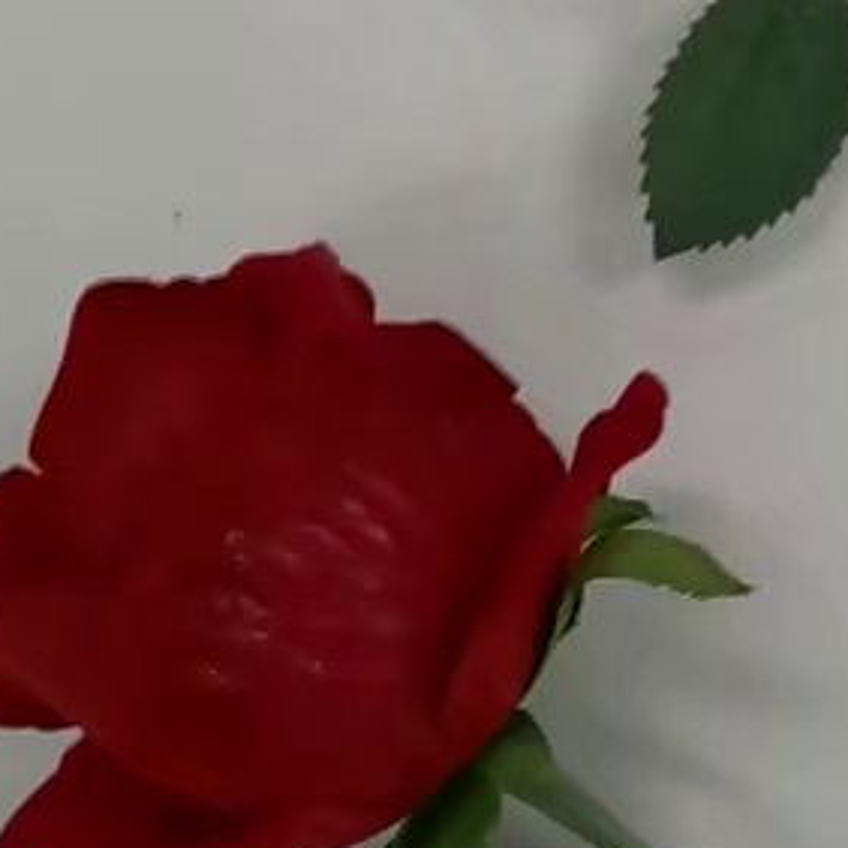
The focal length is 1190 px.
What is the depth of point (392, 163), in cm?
17.4
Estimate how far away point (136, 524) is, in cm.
11.0
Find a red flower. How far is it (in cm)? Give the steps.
Position in the image: (263, 566)
Edges: (10, 469), (488, 737)
Span in pixels = sqrt((488 - 10)^2 + (737 - 469)^2) = 548 px
Physical span: about 5.3 cm
Depth = focal length * physical span / span in pixels = 1190 * 5.3 / 548 = 11.5 cm
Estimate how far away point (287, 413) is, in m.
0.11
